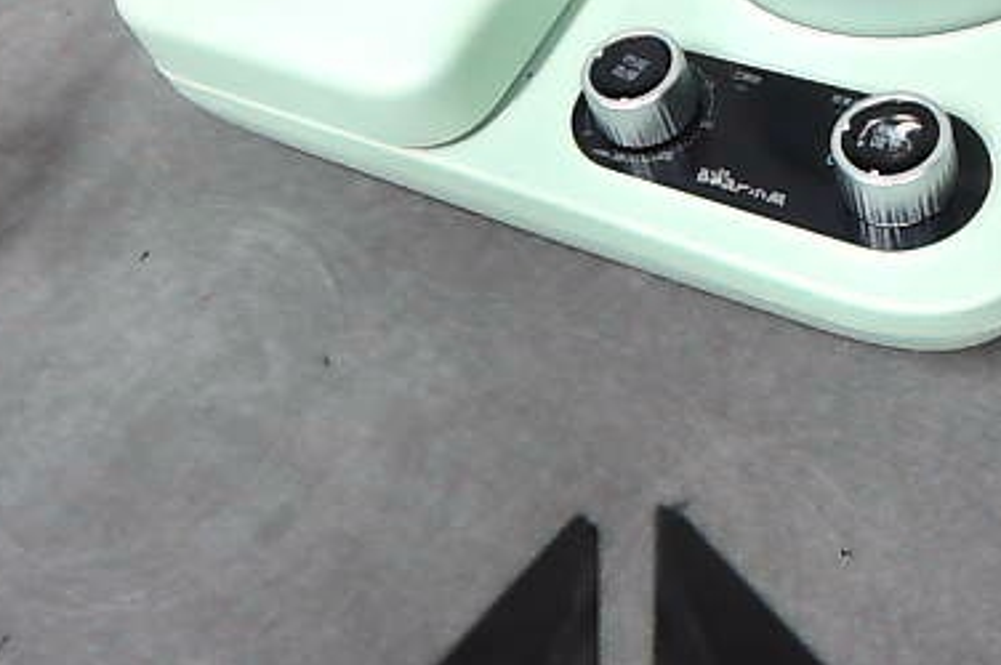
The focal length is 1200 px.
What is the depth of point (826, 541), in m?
0.349
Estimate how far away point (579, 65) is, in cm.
40.3
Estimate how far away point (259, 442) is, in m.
0.425
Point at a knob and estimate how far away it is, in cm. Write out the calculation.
Location: (637, 83)
Edges: (616, 38), (668, 140)
Span in pixels = sqrt((668 - 616)**2 + (140 - 38)**2) = 114 px
True span ~ 3.7 cm
Depth = focal length * true span / span in pixels = 1200 * 3.7 / 114 = 38.9 cm
